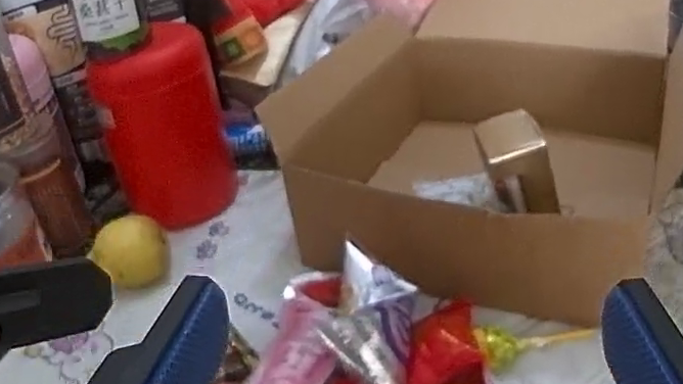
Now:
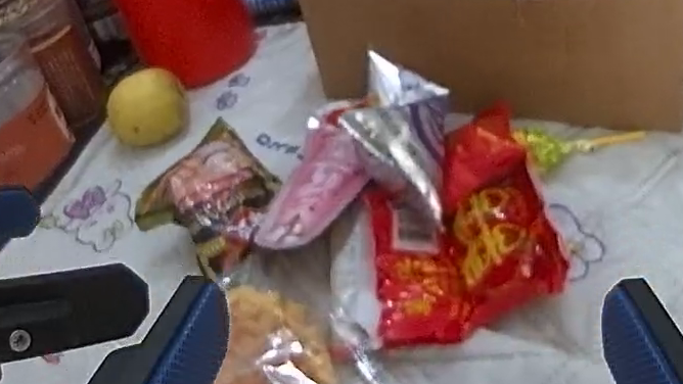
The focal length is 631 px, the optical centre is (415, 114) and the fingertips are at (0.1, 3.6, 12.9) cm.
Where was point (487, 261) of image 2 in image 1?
out of view
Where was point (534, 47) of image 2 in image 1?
[499, 253]
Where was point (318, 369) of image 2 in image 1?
out of view
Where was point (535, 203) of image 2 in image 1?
out of view
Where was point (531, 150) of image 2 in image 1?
[488, 351]
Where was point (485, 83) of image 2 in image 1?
[451, 276]
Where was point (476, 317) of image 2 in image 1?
out of view
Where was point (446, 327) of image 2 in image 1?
out of view
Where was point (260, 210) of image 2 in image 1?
out of view
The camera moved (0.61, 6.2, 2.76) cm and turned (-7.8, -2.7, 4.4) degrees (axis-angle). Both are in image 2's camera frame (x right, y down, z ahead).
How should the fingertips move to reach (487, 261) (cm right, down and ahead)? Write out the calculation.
In image 1: out of view, so can't triangulate
Estimated depth ≈ 25.1 cm
Right of the camera ≈ 2.9 cm
Down from the camera ≈ 6.0 cm
Offset = (right, down, depth) - fingertips = (2.9, 6.0, 25.1) - (0.1, 3.6, 12.9) = (2.8, 2.4, 12.2) cm
Would closing now pinch that exact spot? no
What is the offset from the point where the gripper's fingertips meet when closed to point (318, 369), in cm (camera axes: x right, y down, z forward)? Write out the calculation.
In image 1: out of view, so can't triangulate
Estimated depth ≈ 22.9 cm
Right of the camera ≈ -3.8 cm
Down from the camera ≈ 9.9 cm
Offset = (right, down, depth) - fingertips = (-3.8, 9.9, 22.9) - (0.1, 3.6, 12.9) = (-3.9, 6.3, 10.0) cm
Would closing now pinch that exact spot? no
